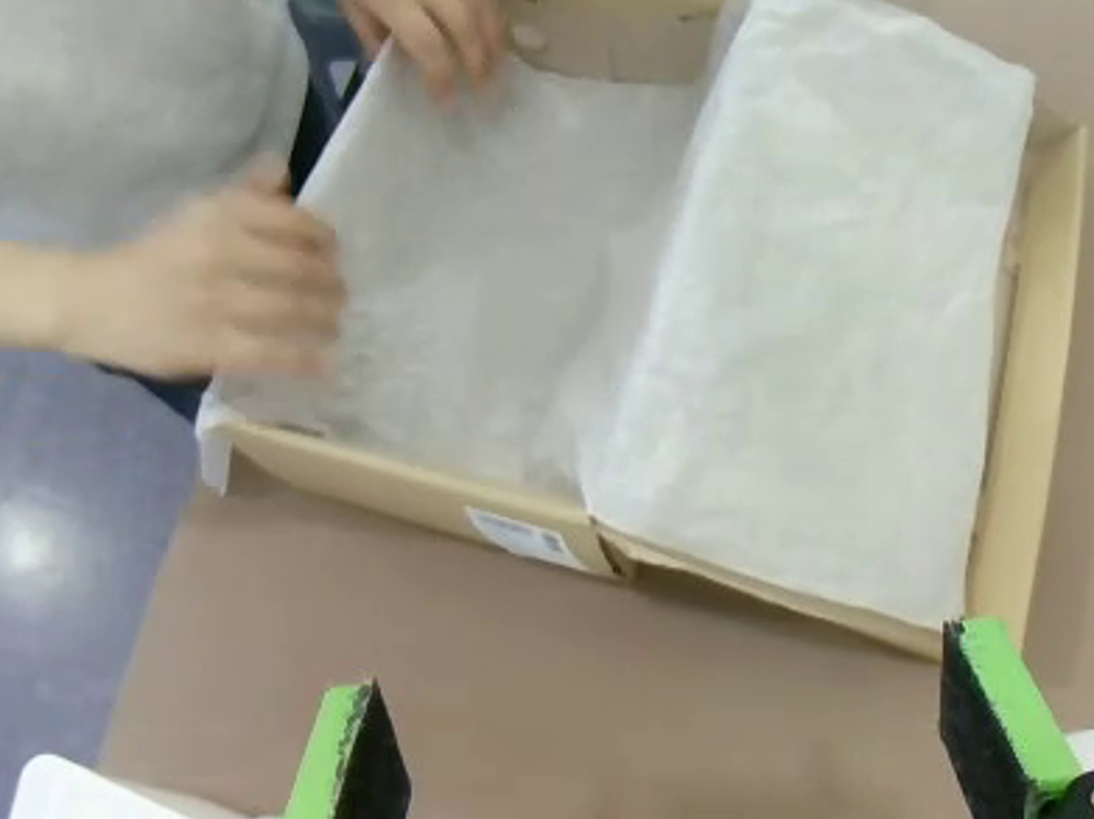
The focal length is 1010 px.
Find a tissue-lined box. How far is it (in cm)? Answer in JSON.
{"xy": [714, 289], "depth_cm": 49.5}
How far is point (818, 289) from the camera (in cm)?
52.0
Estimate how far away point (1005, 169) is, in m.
0.569
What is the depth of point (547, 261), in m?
0.625
